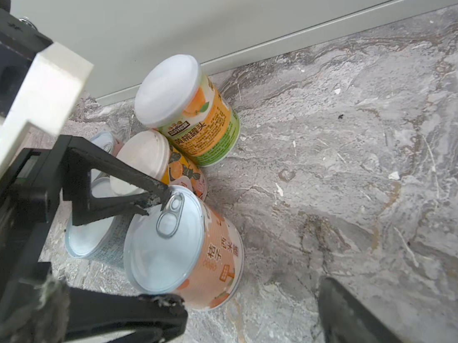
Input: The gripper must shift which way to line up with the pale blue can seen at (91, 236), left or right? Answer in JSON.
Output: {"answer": "left"}
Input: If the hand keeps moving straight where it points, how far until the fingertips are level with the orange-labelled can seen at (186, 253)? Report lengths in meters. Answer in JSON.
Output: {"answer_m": 0.071}
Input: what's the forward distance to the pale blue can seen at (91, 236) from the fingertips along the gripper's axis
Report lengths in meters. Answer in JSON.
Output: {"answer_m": 0.128}
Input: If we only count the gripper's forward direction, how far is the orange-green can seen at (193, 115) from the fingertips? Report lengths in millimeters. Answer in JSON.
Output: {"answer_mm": 166}
